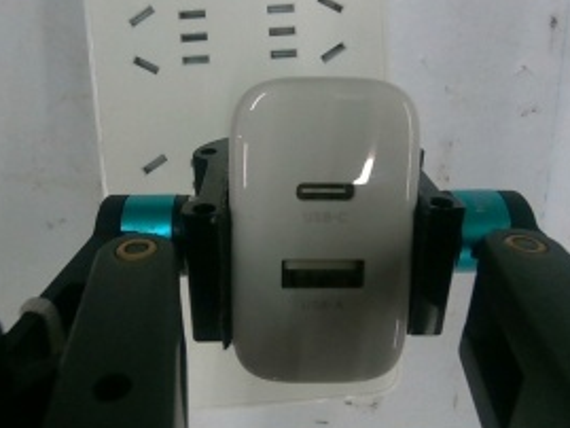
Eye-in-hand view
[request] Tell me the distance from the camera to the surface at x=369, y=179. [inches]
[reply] 3.4 inches
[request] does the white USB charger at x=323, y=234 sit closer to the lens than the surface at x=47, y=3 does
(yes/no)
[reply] yes
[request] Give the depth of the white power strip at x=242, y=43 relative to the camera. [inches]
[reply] 5.1 inches
